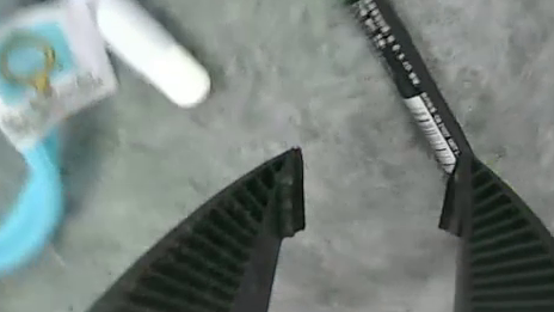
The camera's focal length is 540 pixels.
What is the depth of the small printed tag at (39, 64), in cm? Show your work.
Actual span ≈ 2.8 cm
Opposite edges: (10, 17), (71, 115)
Span in pixels = √((71 − 10)² + (115 − 17)²) = 115 px
Distance = focal length × actual span / span in pixels = 540 × 2.8 / 115 = 13.1 cm
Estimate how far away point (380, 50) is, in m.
0.152
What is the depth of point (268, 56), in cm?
15.1
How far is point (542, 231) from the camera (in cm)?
10.3
